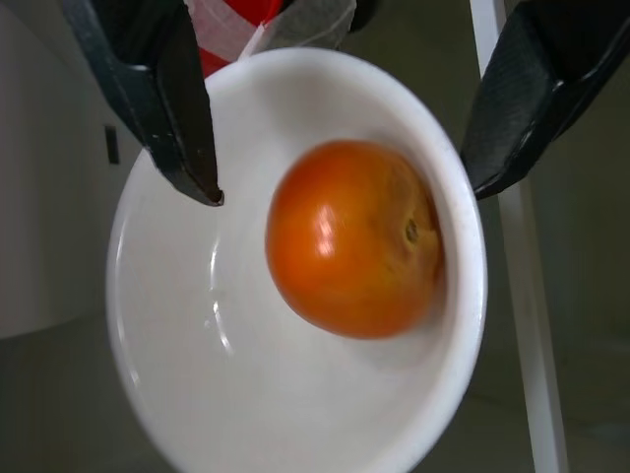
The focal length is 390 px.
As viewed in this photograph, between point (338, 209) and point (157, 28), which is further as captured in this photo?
point (338, 209)

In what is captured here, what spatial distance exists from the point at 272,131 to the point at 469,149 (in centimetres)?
7.6

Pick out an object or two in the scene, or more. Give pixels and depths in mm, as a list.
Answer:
- orange-red tomato (354, 237): 98 mm
- white bowl (198, 374): 164 mm

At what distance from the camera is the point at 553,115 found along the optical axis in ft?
0.236

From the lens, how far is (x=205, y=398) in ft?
0.522

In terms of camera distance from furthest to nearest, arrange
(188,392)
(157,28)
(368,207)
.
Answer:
1. (188,392)
2. (368,207)
3. (157,28)

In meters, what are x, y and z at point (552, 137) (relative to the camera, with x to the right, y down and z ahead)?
(0.047, -0.021, 0.077)

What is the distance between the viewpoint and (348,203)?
9.9 centimetres

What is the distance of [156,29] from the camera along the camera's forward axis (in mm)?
67

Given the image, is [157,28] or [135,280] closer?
[157,28]

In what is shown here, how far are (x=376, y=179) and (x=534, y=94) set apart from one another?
4.1 centimetres

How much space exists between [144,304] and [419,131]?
131mm

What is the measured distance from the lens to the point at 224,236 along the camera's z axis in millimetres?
173

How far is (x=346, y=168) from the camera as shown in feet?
0.352

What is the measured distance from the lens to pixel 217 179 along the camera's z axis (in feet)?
0.336

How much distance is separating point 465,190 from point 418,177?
0.017 meters

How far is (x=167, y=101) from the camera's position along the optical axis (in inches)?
2.82

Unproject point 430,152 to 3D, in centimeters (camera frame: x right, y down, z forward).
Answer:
(2.8, -2.2, 9.6)
